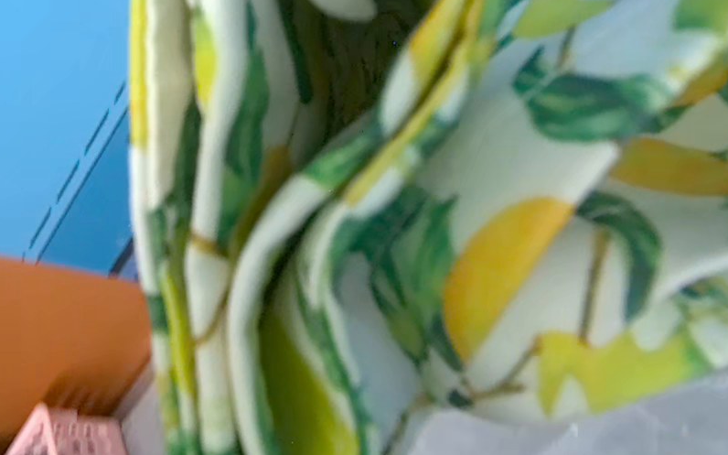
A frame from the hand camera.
Find the depth of pixel column 75, row 310. [inches]
Answer: Approximately 20.4 in.
Which sits further from the lens, pixel column 118, row 113 or pixel column 128, row 287?
Answer: Pixel column 128, row 287, by depth.
Who is nearer to the camera, pixel column 34, row 266 or pixel column 155, row 400?
Answer: Pixel column 34, row 266 is nearer.
Pixel column 97, row 132 vs pixel column 18, row 340: is the first one nearer the camera? (yes/no)
Answer: Yes.
In three-dimensional space, how far apart are pixel column 97, row 132 and pixel column 128, row 287? [inches]
Answer: It comes to 6.4 in.
